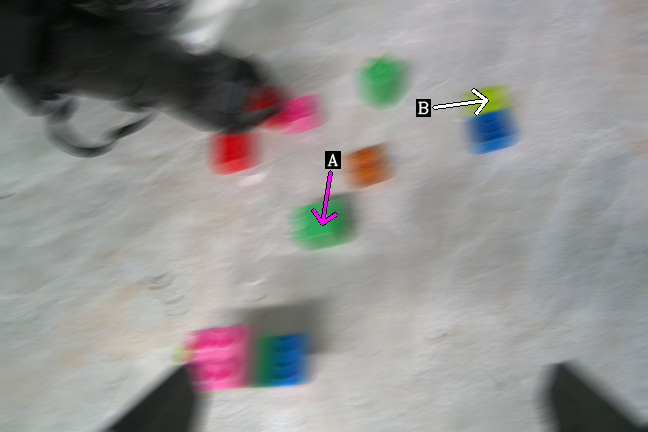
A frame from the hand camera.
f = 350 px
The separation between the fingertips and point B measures thirteen inches.
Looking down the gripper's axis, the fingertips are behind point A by nine inches.
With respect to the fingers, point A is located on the left.
